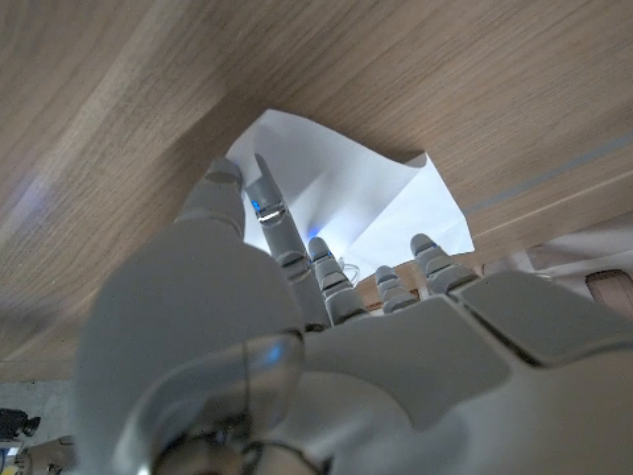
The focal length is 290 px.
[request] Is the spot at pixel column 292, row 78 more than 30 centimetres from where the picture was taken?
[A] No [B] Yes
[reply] A
